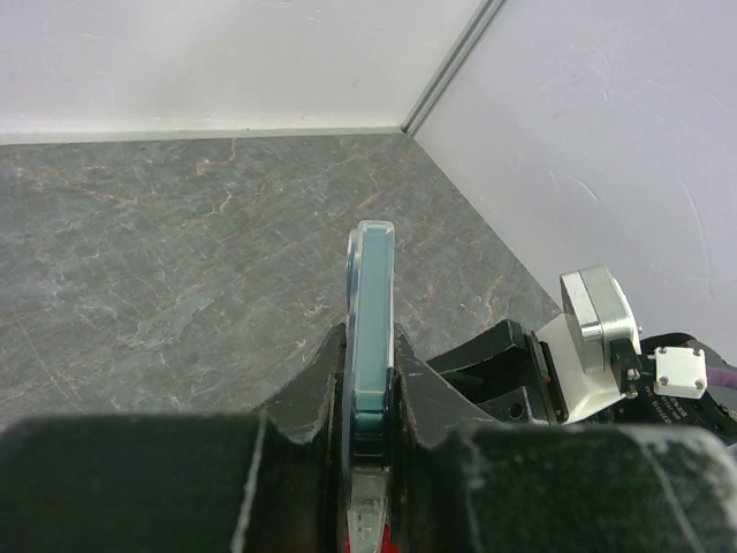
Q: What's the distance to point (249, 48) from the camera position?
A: 59.8 centimeters.
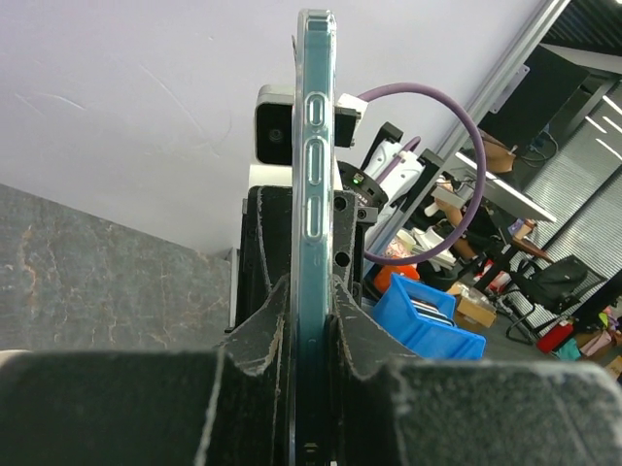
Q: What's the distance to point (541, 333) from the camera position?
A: 381.8 centimeters.
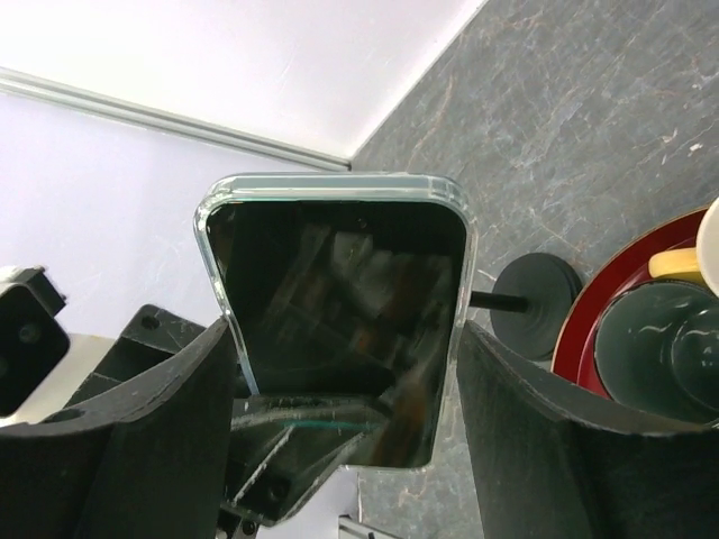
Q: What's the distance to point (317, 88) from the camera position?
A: 80.3 centimeters.
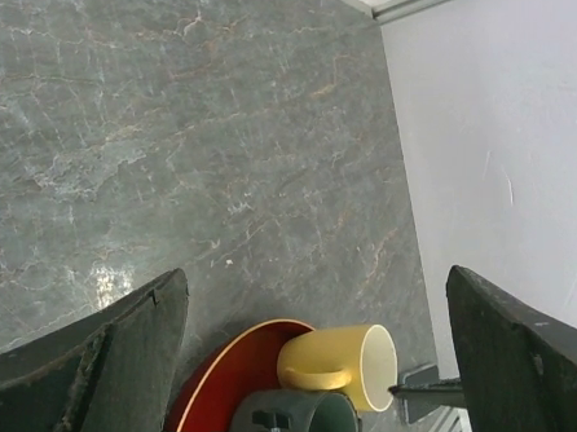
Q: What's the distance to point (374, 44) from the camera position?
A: 85.9 centimeters.
